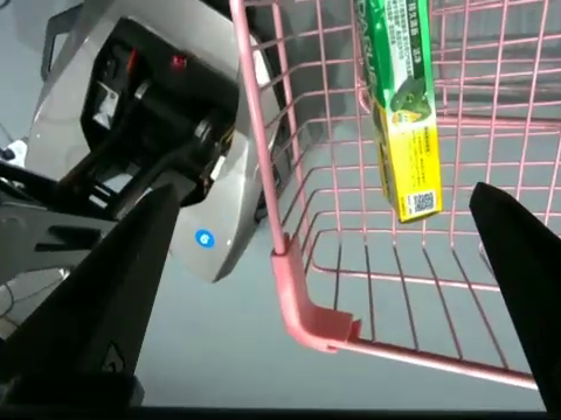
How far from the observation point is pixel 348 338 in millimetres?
285

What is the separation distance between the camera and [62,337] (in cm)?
7.3

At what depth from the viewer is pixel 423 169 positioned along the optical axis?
0.299 meters

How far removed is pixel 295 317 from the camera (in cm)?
28.4

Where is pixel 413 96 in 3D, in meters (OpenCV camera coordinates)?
(0.094, -0.082, 0.271)

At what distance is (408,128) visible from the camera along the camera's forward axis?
0.283 metres

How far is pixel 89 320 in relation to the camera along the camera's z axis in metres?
0.078

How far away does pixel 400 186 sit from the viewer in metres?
0.302

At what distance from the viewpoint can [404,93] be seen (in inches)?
10.64

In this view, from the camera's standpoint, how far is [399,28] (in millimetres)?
250
